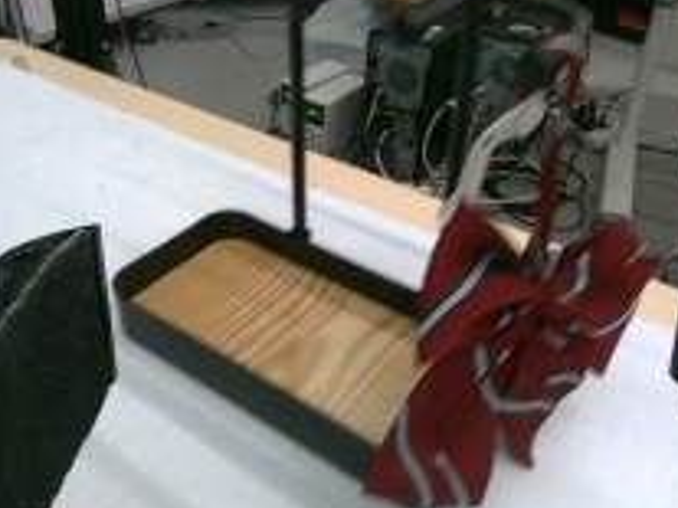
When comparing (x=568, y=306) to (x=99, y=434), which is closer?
(x=568, y=306)

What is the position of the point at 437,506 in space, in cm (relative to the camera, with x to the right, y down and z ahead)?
(3.7, 9.6, 27.6)

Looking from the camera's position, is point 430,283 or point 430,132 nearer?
point 430,283

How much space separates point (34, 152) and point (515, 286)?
16.09 inches

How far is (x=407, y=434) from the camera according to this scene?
26.5cm

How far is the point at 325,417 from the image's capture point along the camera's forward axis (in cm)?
30.0

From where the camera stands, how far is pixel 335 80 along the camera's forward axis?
1.845 meters

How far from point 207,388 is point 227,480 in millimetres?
54

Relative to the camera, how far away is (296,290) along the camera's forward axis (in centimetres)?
39.7

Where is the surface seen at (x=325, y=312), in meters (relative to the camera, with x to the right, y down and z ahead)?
(-0.007, 0.031, 0.383)

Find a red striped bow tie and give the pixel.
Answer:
(509, 335)

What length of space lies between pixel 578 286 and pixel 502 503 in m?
0.099

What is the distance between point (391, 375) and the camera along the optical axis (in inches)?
13.76

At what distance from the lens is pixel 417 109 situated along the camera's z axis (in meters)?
1.637

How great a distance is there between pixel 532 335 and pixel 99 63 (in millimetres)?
1409

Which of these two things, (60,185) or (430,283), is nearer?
(430,283)

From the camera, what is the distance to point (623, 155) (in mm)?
1763

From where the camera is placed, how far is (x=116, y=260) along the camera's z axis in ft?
1.401
